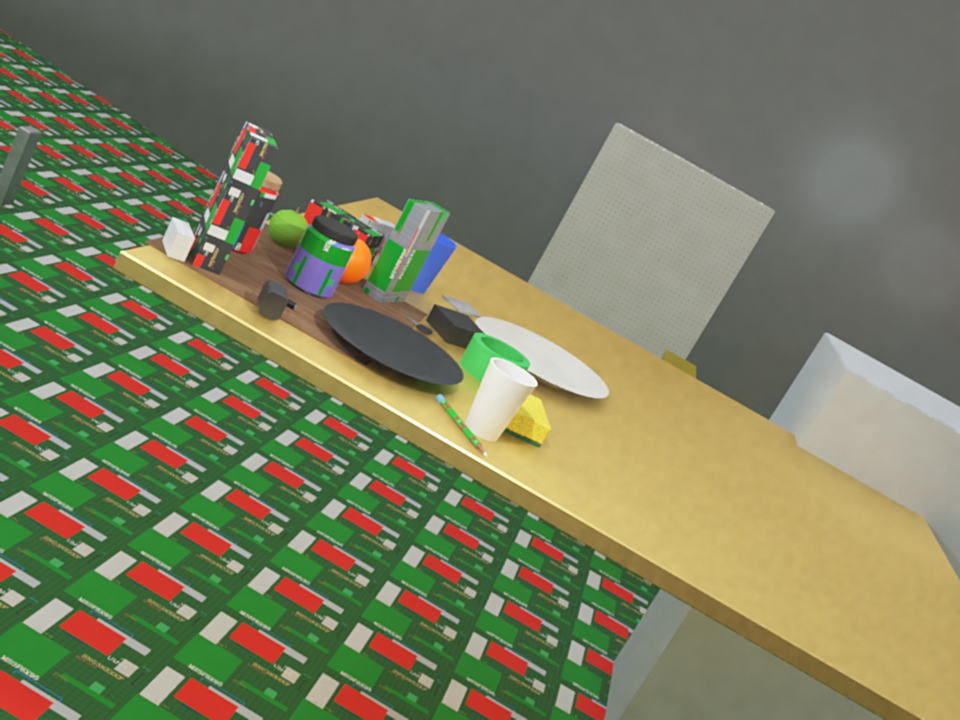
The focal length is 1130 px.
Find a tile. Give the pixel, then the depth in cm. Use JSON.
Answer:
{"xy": [462, 306], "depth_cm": 206.5}

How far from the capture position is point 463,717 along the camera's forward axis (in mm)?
2514

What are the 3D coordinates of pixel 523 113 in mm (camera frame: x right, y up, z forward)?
(194, 1102, 5045)

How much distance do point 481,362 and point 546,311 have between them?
70.8 cm

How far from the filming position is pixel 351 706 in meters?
2.35

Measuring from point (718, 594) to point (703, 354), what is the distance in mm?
3435

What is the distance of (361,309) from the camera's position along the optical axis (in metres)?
1.68

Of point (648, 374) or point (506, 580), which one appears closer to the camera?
point (648, 374)

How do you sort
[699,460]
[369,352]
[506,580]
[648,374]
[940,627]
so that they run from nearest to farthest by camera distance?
[369,352] → [940,627] → [699,460] → [648,374] → [506,580]

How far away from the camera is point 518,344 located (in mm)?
2020

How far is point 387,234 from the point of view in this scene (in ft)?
6.61

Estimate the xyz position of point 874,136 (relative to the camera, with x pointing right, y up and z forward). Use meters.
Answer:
(1.552, 0.879, 4.443)

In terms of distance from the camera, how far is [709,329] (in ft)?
15.60

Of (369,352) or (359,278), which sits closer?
(369,352)

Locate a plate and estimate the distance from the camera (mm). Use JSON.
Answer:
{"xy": [546, 359], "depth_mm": 2023}

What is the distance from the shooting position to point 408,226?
5.885 feet

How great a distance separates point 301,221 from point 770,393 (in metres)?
3.23

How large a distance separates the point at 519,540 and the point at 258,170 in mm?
2222

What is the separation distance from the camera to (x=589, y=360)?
2.20 metres
